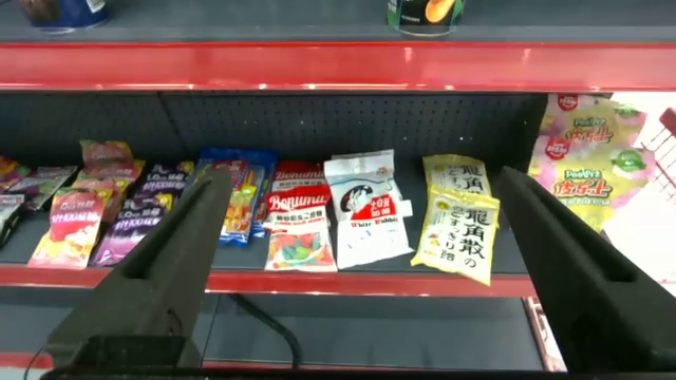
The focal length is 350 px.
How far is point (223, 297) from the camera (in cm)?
99.6
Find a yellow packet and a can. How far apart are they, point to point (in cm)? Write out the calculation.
Yellow packet: pixel (461, 216), depth ~ 66.2 cm
Can: pixel (420, 17), depth ~ 28.9 cm
Offset in the image plane ~ 25.6 cm
Depth offset = 66.2 - 28.9 = 37.3 cm
Distance = sqrt(offset in the image plane**2 + depth offset**2) = sqrt(25.6**2 + 37.3**2) = 45.2 cm
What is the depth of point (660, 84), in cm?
30.8
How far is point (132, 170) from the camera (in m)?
0.778
